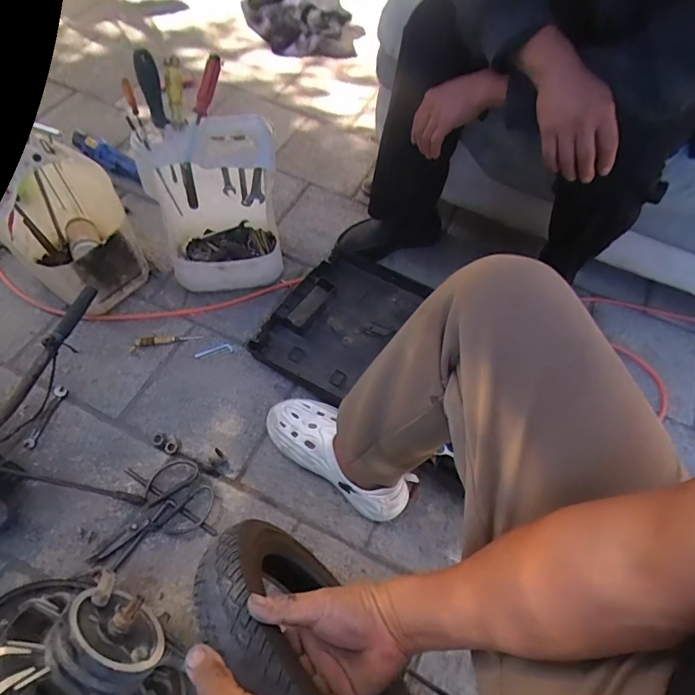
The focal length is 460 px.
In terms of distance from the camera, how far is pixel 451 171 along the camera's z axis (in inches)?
42.46

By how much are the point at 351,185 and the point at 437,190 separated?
1.073 feet

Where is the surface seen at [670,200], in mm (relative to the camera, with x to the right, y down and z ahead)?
(703, -319, 1003)

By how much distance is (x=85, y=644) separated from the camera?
0.495 meters

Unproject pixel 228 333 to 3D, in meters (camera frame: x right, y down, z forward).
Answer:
(-0.254, -0.029, 0.977)

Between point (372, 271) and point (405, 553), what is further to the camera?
point (372, 271)

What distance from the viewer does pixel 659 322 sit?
1.205m

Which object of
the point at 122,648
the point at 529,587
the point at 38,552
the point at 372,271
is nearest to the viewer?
the point at 529,587

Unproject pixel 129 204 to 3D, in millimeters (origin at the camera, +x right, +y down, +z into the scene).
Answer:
(-583, -381, 1229)

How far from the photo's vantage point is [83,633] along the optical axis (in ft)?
1.656

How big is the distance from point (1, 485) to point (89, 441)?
0.138 meters

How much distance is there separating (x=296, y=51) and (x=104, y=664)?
7.426 feet

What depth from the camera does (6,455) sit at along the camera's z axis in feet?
2.650

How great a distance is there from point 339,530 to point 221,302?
54.9 cm

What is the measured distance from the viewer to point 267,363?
2.959 feet

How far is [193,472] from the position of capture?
0.791m

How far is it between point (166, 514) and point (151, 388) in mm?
253

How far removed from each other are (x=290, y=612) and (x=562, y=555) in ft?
0.777

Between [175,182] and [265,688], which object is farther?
[175,182]

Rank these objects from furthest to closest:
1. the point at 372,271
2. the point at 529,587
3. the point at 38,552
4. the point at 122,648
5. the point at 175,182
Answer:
the point at 372,271 → the point at 175,182 → the point at 38,552 → the point at 122,648 → the point at 529,587

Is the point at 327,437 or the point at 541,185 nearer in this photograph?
the point at 327,437

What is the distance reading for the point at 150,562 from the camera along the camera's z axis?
0.719 meters

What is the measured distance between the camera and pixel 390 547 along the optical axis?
756 mm
